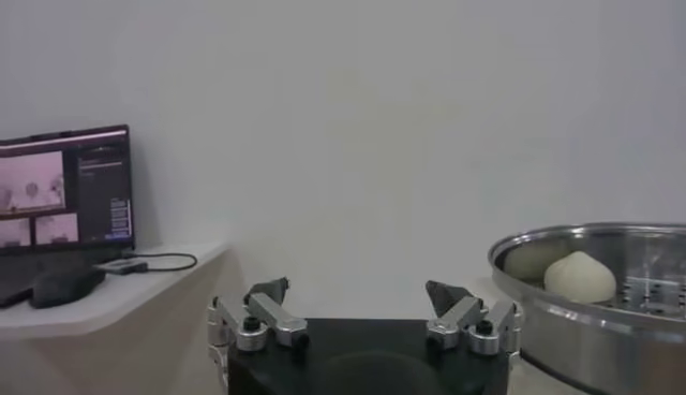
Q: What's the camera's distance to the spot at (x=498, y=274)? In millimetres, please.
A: Approximately 355 mm.
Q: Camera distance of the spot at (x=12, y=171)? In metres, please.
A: It's roughly 0.751 m from the lens.
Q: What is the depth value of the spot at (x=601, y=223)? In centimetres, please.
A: Roughly 46.7 cm.
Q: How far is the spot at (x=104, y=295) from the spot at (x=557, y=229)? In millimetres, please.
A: Close to 619 mm.
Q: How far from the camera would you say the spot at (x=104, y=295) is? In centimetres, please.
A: Maybe 47.0 cm.
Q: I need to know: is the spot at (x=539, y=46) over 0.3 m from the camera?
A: Yes
